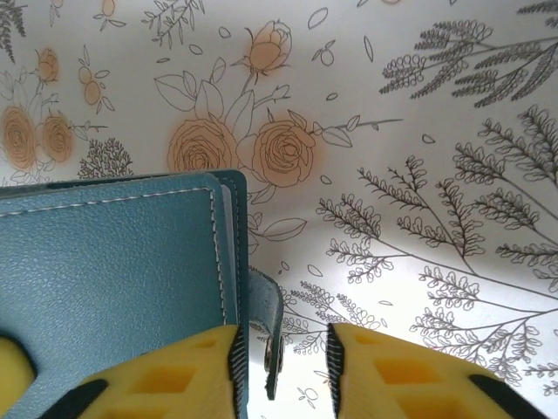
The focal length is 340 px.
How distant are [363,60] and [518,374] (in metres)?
0.116

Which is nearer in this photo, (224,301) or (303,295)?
(224,301)

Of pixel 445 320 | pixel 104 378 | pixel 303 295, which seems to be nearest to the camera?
pixel 104 378

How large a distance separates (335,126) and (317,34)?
0.107ft

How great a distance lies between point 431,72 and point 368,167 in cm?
3.5

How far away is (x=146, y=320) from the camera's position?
0.090 m

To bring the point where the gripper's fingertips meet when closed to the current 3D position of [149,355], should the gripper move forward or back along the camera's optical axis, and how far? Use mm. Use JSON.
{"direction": "back", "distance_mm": 20}

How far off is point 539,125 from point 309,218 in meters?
0.078

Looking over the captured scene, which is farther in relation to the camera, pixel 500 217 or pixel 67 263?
pixel 500 217

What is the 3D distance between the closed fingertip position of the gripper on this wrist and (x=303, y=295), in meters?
0.049

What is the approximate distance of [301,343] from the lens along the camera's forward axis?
14.6 centimetres

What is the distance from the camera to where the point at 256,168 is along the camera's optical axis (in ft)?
0.461

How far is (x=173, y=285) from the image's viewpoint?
0.089 meters

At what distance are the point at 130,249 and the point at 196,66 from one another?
0.094 m

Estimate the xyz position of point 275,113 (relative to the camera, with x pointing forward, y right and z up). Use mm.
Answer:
(132, -3, 37)

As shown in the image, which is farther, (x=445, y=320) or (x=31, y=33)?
(x=31, y=33)

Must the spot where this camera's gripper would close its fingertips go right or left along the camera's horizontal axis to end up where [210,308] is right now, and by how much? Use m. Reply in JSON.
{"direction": "left", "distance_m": 0.021}

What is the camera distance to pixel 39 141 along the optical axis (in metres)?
0.205

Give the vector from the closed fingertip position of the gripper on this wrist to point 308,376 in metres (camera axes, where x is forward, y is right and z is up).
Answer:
(0.054, 0.010, -0.037)

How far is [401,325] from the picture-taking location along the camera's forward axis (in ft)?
0.410

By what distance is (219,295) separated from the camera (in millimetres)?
94

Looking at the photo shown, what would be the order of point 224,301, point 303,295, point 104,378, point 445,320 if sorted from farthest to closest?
point 303,295, point 445,320, point 224,301, point 104,378

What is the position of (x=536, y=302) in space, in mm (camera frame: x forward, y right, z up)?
(104, 79, -29)

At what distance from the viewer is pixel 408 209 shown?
0.116 meters

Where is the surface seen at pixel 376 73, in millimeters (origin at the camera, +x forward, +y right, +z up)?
(113, 32, 45)

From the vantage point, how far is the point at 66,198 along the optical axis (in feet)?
0.246

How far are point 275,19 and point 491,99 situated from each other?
79 millimetres
